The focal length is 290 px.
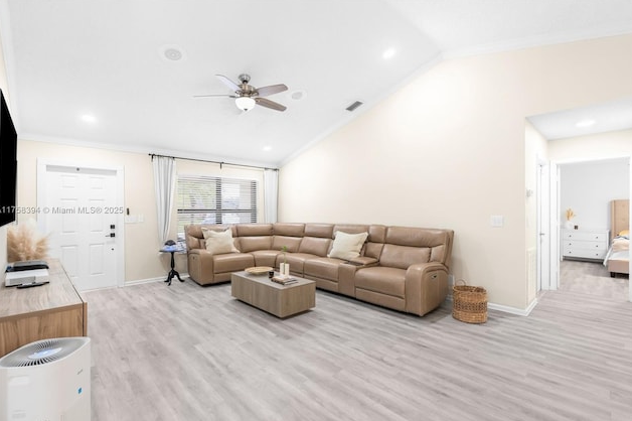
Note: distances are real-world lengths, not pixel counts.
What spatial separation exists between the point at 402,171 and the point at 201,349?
11.6ft

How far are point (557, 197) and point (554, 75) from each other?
2172 millimetres

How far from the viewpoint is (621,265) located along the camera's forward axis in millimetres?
4972

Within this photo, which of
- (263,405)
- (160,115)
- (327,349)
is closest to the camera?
(263,405)

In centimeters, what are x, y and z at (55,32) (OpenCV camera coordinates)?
(-234, -160, 263)

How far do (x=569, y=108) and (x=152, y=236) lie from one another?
6.10 metres

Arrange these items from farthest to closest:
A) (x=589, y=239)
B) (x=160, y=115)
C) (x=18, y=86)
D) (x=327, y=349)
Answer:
1. (x=589, y=239)
2. (x=160, y=115)
3. (x=18, y=86)
4. (x=327, y=349)

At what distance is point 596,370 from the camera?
2.24 m

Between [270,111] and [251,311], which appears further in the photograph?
[270,111]

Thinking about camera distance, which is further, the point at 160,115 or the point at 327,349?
the point at 160,115

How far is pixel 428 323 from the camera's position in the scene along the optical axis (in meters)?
3.16

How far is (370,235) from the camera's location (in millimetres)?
4590

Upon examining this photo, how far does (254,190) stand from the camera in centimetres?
665

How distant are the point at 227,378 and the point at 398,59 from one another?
4015mm

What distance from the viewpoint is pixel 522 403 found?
6.11 ft

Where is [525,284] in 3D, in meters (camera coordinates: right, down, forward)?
(2.40, 0.85, 3.35)

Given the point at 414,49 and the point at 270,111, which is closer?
the point at 414,49

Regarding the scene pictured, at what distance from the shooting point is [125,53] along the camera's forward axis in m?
2.97

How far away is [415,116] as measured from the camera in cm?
429

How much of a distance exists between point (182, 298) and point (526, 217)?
14.9ft

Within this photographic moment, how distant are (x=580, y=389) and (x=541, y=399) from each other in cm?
36

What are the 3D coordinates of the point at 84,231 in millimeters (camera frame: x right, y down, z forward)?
(-3591, 320, 4524)

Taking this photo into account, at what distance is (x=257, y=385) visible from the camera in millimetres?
2066
